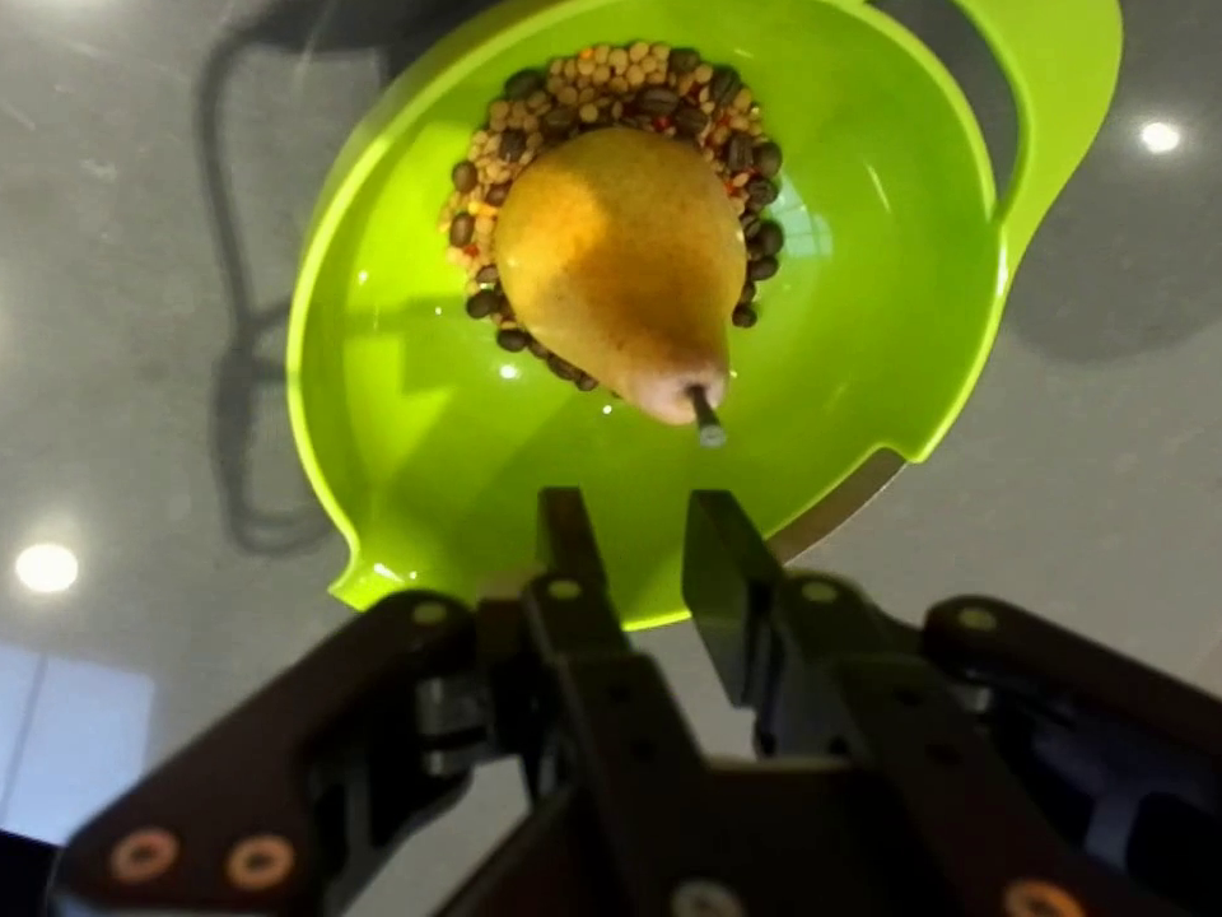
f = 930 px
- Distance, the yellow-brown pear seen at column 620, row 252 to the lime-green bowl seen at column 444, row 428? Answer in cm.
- 9.9 centimeters.
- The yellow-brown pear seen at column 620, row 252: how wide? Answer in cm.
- 6.8 centimeters.
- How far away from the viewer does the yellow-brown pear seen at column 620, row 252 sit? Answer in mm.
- 236 millimeters.
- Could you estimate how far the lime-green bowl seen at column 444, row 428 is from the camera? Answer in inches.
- 12.3 inches.
